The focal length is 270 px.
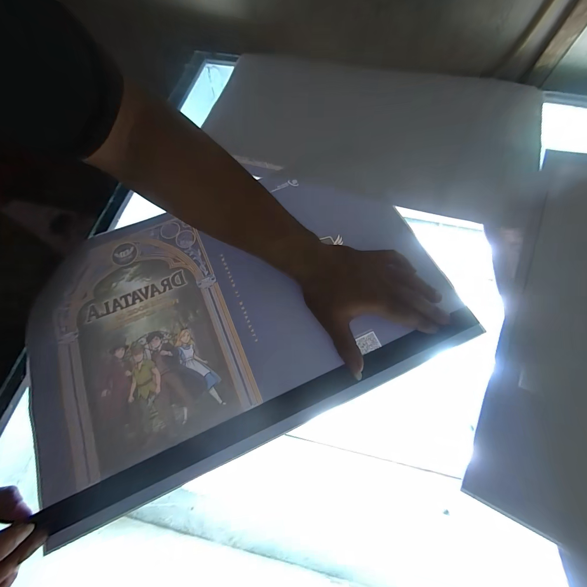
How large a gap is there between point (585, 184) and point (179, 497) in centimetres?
73.5

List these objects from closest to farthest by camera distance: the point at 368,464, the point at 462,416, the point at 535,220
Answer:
the point at 535,220, the point at 368,464, the point at 462,416

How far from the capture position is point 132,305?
1.066ft

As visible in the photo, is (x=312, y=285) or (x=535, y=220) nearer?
(x=312, y=285)

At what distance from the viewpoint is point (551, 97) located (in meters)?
0.456

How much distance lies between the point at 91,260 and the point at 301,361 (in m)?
0.294

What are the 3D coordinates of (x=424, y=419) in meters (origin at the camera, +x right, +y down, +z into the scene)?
(0.236, 0.228, 0.489)

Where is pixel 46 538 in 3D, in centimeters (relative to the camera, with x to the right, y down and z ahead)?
(-22.0, 21.9, 24.2)

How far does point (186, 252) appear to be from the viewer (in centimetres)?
34.7

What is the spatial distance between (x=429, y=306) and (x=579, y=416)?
0.206m

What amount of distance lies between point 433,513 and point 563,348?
29.9 cm

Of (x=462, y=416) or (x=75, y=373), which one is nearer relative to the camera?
(x=75, y=373)

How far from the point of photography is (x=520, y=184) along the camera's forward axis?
38.3 centimetres

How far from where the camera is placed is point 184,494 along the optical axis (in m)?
0.426

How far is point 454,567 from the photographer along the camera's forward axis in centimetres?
36.7

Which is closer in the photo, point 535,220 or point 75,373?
point 75,373

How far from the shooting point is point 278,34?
1.757 feet

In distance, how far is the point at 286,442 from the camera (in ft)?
1.482

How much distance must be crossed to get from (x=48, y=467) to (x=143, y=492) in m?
0.111

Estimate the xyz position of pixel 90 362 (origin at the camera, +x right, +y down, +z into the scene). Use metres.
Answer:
(-0.227, 0.077, 0.302)

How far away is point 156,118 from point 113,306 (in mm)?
218

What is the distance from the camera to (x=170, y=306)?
1.067 ft

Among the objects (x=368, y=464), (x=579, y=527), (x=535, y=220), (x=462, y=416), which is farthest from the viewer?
(x=462, y=416)
